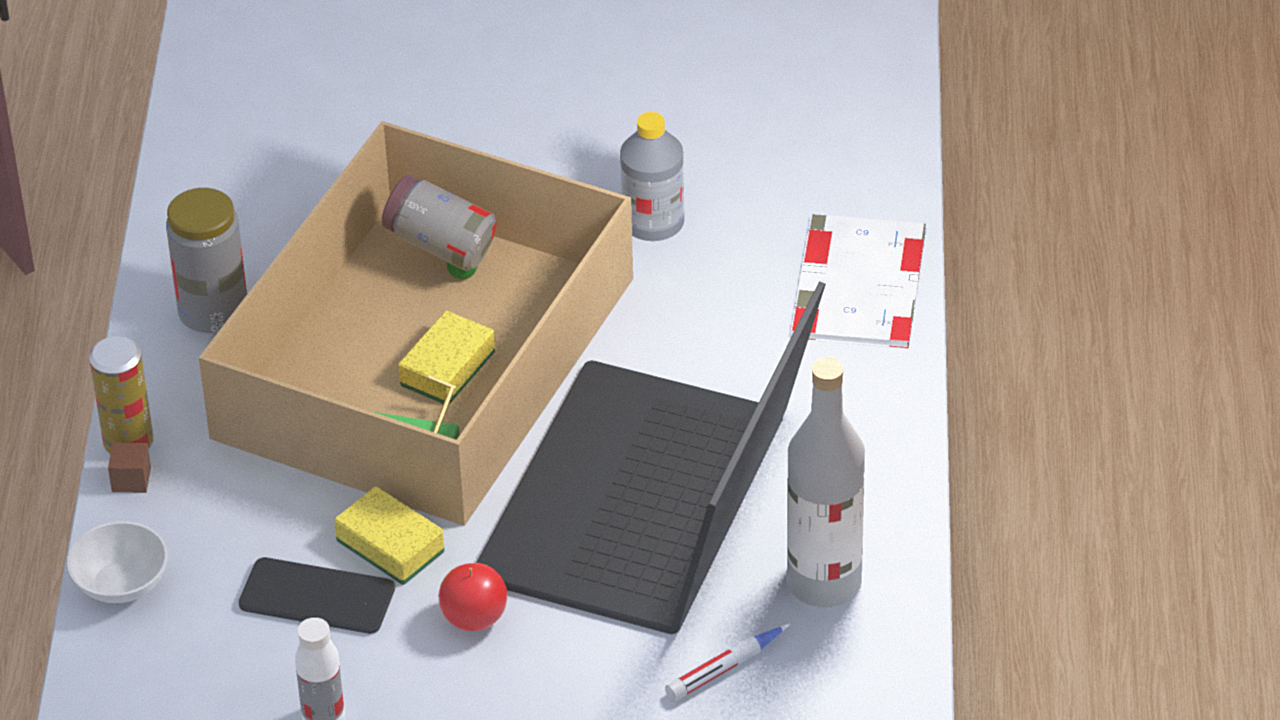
Hey, how wide's the bottle at column 653, row 179? Roughly is fine.

about 7 cm

check: width of the jar at column 439, row 222 < 3 cm? (yes/no)

no

The jar at column 439, row 222, length end to end? Roughly is fine.

about 12 cm

How far would I have to move to get from the jar at column 439, row 222 to the bottle at column 653, row 179 in a straight line? Roughly is fine.

about 24 cm

Looking at the picture, what's the actual width of the can? Roughly is fine.

about 5 cm

What's the camera depth reading for the hex key? Roughly is fine.

about 432 cm

